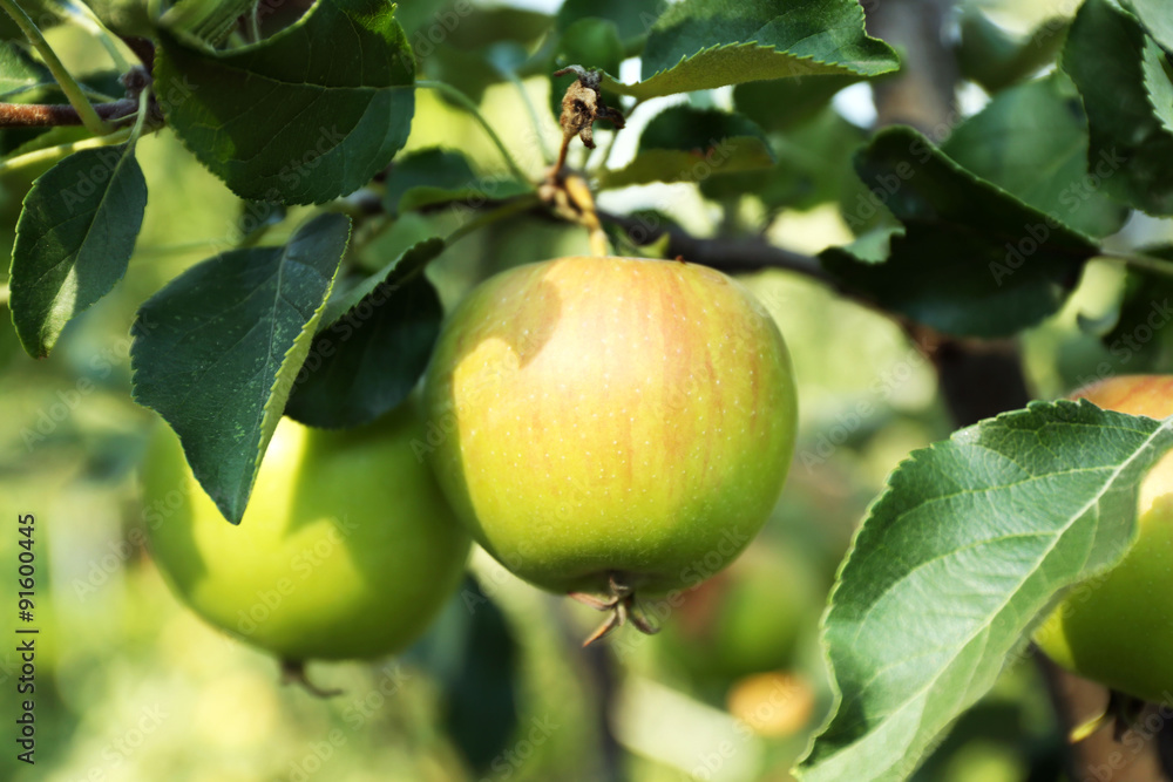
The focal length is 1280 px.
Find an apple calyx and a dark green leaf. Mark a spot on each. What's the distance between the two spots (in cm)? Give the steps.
Apple calyx: at (616, 609), depth ≈ 25.4 cm
Dark green leaf: at (234, 352), depth ≈ 23.3 cm
Difference in the image plane ≈ 8.6 cm
Depth difference = 25.4 - 23.3 = 2.1 cm
Total distance = √(difference in the image plane² + depth difference²) = √(8.6² + 2.1²) = 8.9 cm
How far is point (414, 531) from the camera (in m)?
0.288
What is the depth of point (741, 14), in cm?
24.3
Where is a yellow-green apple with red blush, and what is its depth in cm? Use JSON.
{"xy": [611, 422], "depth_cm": 22.9}
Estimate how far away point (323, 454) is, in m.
0.286
